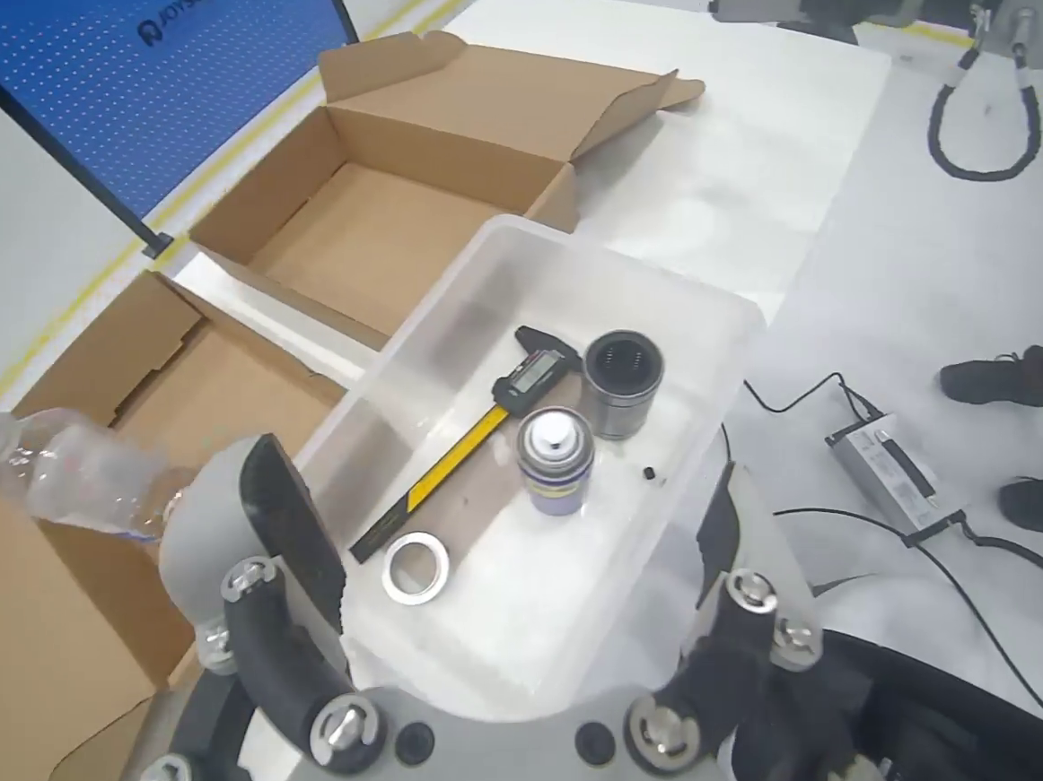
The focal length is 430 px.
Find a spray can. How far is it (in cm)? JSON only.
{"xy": [555, 439], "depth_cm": 21.5}
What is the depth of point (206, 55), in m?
1.718
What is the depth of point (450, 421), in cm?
35.6
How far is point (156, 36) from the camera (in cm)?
154.6
